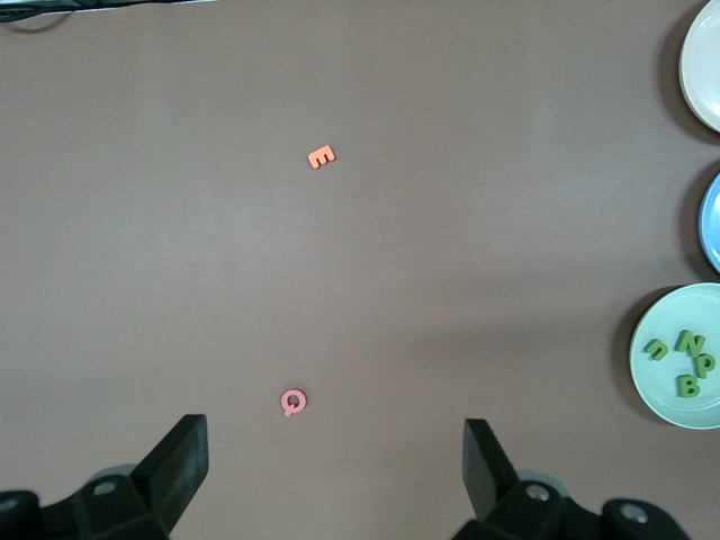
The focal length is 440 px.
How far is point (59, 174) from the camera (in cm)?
58.6
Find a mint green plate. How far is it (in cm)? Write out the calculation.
Position in the image: (691, 308)
Opposite edges: (675, 290), (675, 423)
Size in the image = 423 − 290 = 133 px
Actual size ≈ 18.0 cm
Distance from the camera = focal length × actual size / size in the image = 440 × 18.0 / 133 = 59.5 cm
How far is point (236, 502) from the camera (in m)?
0.612
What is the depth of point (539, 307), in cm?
59.8
